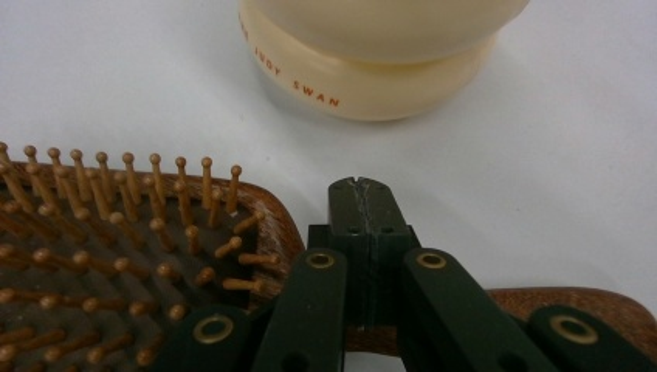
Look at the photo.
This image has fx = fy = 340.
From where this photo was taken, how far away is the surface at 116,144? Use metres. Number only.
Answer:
0.129
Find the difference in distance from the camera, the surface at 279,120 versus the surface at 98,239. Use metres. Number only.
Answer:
0.033
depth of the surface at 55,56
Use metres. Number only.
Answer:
0.141
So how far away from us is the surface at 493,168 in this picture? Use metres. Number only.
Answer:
0.135
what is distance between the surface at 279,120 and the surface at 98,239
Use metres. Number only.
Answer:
0.075
